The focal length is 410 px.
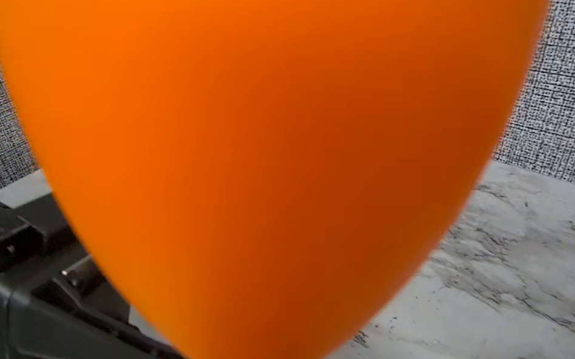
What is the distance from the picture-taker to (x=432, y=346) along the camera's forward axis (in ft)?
1.181

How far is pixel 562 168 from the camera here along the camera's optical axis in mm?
533

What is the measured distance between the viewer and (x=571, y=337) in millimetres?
361

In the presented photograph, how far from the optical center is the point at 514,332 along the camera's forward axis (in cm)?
36.7

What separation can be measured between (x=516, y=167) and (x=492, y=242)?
146mm

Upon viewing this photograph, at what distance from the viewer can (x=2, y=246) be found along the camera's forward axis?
5.71 inches

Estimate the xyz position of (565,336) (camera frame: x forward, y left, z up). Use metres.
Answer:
(0.361, -0.228, -0.121)

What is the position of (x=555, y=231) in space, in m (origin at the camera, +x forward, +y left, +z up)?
(0.456, -0.279, -0.051)

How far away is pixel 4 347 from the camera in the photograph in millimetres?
142

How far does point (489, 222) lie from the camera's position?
47.5 centimetres

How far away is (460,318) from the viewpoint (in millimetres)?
380

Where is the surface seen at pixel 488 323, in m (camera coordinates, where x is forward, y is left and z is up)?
(0.374, -0.173, -0.117)

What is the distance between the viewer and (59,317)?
141 mm
